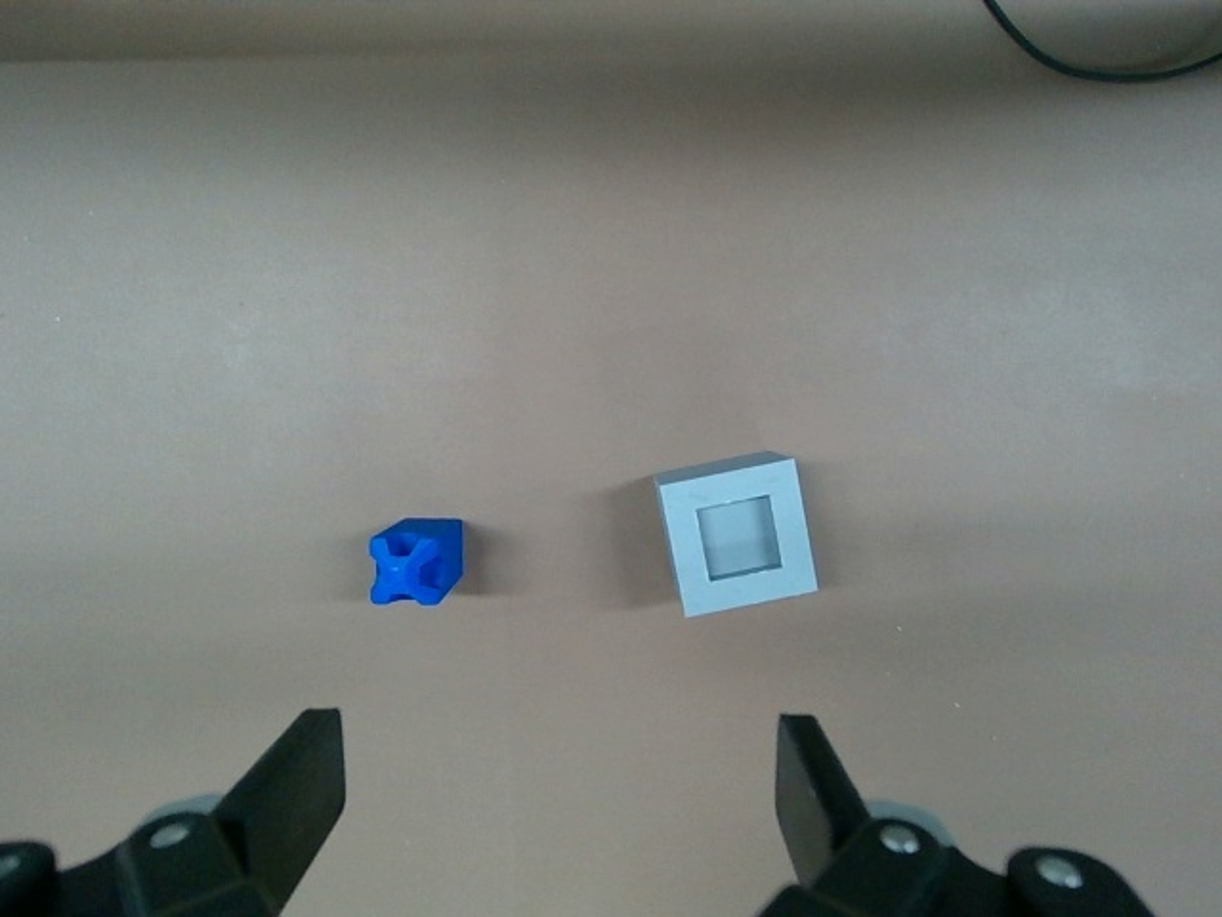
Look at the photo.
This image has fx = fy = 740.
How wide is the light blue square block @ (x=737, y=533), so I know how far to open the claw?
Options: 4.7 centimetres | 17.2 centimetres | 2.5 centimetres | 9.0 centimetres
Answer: 9.0 centimetres
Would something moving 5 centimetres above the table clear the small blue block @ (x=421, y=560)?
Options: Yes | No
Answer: No
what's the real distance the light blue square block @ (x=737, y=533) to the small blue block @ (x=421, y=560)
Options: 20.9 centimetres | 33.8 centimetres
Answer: 20.9 centimetres
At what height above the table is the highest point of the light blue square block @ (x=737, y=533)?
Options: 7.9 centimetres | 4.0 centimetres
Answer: 7.9 centimetres
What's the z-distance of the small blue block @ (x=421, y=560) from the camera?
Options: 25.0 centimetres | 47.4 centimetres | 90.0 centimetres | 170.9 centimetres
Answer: 47.4 centimetres
